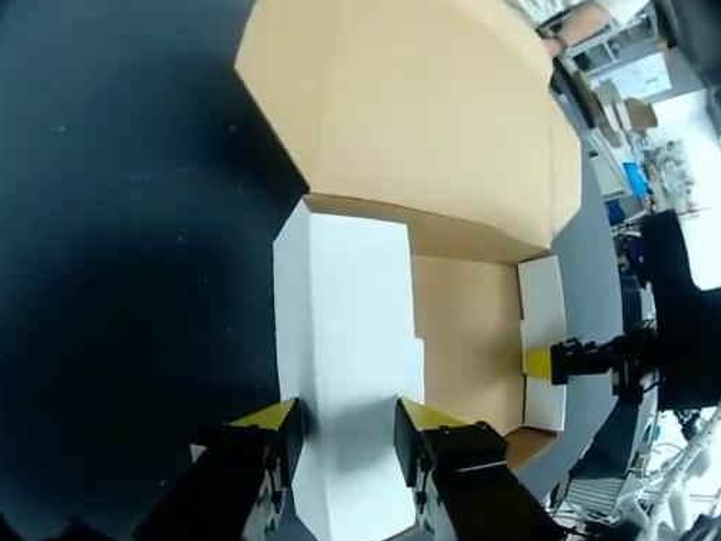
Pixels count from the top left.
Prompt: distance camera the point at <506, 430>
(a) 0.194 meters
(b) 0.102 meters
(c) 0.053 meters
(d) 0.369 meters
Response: a

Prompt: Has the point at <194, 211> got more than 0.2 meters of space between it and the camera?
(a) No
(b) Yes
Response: a

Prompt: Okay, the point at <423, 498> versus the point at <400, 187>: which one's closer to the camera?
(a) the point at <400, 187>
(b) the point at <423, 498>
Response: b

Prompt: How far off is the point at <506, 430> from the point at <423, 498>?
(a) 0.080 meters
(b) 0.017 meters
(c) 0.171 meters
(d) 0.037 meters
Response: c

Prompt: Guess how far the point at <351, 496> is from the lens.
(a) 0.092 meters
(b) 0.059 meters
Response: a

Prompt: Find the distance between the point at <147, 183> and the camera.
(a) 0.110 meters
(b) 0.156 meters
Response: a

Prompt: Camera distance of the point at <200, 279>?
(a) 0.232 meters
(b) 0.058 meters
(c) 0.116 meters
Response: c

